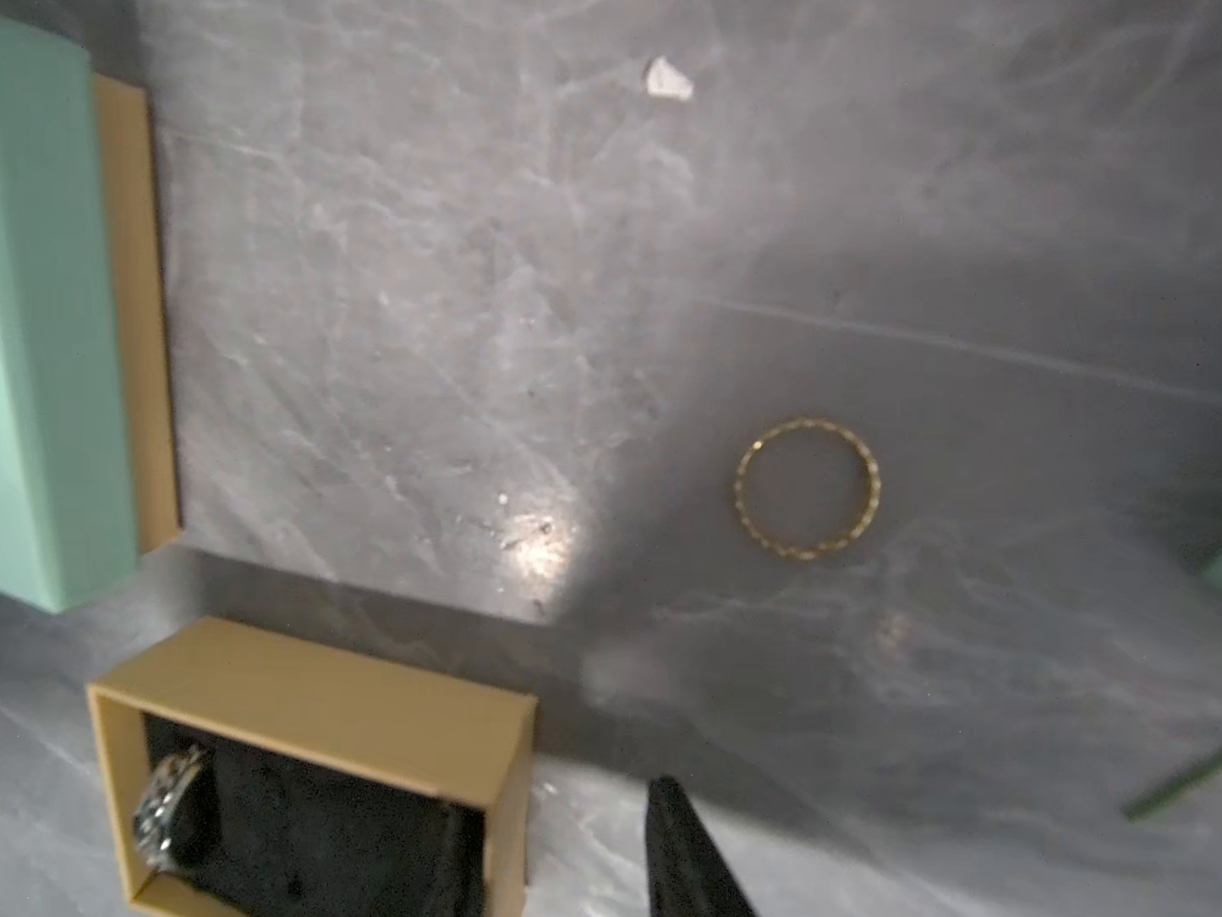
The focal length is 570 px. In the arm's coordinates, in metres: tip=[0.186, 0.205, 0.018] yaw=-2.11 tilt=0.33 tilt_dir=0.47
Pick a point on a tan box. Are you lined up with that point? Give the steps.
Tan box: at (430, 734)
Going straight down, the gripper lands at: (566, 751)
Gap right in the image ≈ -0.021 m
Gap up in the image ≈ 0.011 m
Image right, in the arm's axes = (cos(yaw), sin(yaw)) = (cos(-2.11), sin(-2.11)) = (-0.513, -0.858)
Image up, in the arm's axes = (-sin(yaw), cos(yaw)) = (0.858, -0.513)
Move = gap right × image right + gap up × image up = -0.021 × (-0.513, -0.858) + 0.011 × (0.858, -0.513) = (0.020, 0.012) m
Goal = tip + move = (0.186, 0.205) + (0.020, 0.012) = (0.206, 0.217) m
Length of the move = √(0.020² + 0.012²) = 0.023 m
Lined up (within 0.02 m)? 0.023 ≥ 0.02, so no
